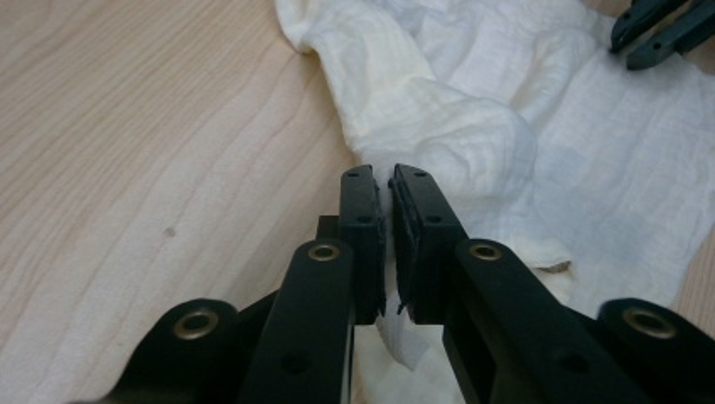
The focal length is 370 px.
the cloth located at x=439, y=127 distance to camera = 15.0 centimetres
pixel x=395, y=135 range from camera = 15.4 centimetres
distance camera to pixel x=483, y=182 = 12.8 centimetres
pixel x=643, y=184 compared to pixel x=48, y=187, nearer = pixel x=48, y=187
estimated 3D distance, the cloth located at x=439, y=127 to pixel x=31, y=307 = 16.2 centimetres
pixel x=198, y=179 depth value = 14.9 centimetres
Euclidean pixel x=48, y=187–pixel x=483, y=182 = 16.4 centimetres
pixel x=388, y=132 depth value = 15.5 centimetres
